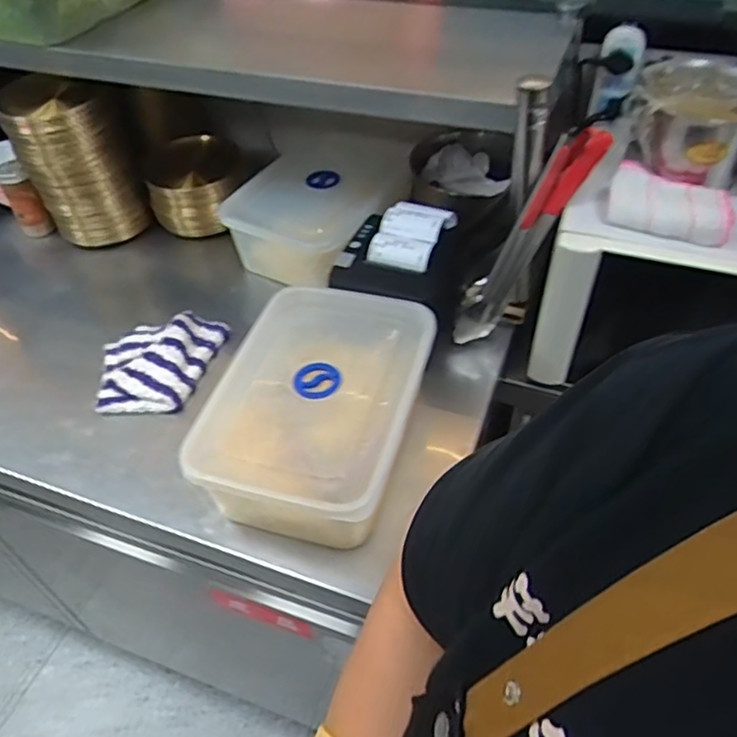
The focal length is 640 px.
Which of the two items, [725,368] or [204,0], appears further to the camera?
[204,0]

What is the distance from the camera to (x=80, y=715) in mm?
1343

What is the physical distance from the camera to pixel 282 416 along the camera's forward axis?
691 mm

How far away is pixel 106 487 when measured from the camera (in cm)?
76.5

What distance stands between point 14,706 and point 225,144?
1243mm

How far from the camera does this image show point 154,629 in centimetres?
118.3

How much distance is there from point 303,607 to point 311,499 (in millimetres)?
210

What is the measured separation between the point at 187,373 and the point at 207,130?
475mm

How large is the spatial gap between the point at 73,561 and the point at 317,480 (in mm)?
662

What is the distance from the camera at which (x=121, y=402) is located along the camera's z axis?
84.0 centimetres

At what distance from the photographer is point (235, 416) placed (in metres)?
0.681

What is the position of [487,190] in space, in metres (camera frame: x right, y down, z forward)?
(0.185, -0.276, 0.993)

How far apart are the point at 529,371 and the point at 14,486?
2.313 feet

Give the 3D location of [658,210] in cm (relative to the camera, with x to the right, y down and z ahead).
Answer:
(33.4, -18.3, 74.0)

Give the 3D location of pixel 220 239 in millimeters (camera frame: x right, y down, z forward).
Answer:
(-260, -227, 1126)

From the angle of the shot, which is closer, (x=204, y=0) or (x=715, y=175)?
(x=715, y=175)

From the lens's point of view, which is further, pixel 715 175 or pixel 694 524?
pixel 715 175

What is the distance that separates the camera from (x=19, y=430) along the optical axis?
83.9cm

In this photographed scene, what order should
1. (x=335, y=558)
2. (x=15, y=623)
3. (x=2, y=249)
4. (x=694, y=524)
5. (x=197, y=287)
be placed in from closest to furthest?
(x=694, y=524)
(x=335, y=558)
(x=197, y=287)
(x=2, y=249)
(x=15, y=623)

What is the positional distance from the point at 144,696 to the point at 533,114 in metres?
1.337

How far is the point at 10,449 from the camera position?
0.818 m

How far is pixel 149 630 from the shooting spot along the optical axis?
1208mm

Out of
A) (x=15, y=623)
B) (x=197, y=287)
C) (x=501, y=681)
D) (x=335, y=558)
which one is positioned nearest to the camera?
(x=501, y=681)
